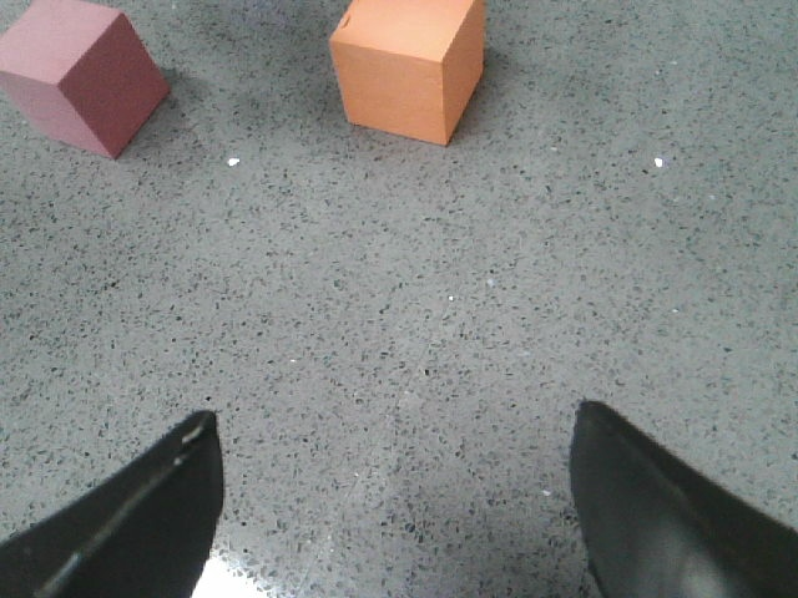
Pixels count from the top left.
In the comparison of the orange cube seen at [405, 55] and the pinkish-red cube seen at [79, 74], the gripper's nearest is the orange cube.
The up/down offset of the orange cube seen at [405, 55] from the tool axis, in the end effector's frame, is 70 mm up.
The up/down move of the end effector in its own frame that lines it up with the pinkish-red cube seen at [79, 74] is 60 mm up.
